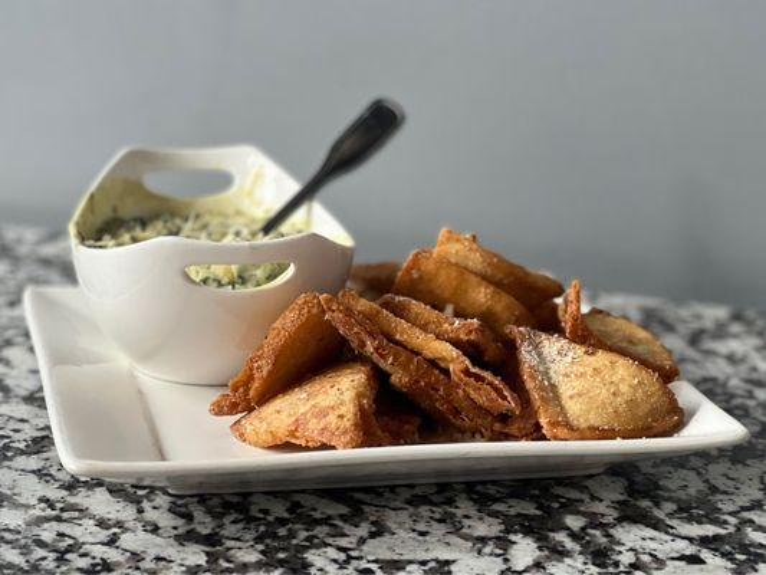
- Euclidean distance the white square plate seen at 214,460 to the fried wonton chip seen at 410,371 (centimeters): 9
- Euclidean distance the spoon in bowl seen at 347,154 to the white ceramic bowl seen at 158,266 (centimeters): 16
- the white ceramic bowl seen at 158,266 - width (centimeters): 11
